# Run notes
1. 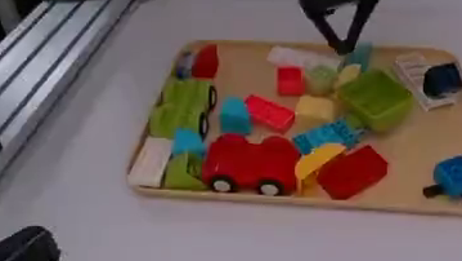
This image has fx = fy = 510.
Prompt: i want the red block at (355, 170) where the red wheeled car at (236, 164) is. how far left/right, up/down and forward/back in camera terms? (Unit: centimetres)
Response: 11.9 centimeters left, 0.7 centimeters up, 0.4 centimeters back.

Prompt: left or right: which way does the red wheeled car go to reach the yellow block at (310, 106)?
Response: Right.

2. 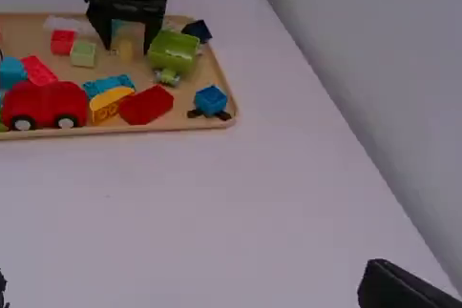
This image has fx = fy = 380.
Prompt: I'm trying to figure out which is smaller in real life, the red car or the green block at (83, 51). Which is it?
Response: The green block.

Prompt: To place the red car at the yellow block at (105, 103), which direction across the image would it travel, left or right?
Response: Right.

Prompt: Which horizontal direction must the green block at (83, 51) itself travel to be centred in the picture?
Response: Right.

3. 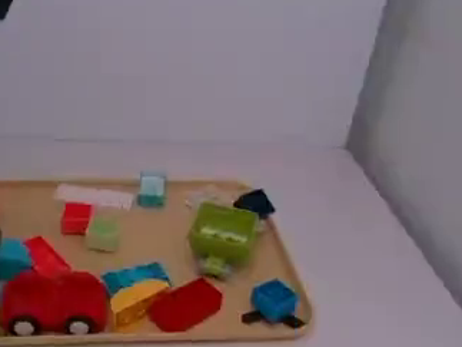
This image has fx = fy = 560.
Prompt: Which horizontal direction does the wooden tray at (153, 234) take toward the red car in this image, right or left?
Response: Left.

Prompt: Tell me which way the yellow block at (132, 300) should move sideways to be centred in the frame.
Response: Right.

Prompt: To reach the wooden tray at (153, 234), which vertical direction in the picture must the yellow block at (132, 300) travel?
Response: Up.

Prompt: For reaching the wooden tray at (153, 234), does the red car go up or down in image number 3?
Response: Up.

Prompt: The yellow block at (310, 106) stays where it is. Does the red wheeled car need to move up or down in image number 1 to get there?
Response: Up.

